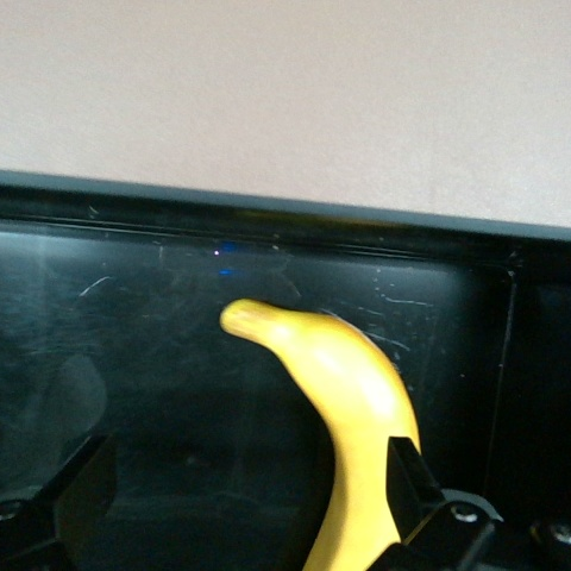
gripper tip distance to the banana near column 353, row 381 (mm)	57
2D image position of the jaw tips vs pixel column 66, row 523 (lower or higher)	higher
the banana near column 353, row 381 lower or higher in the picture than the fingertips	higher
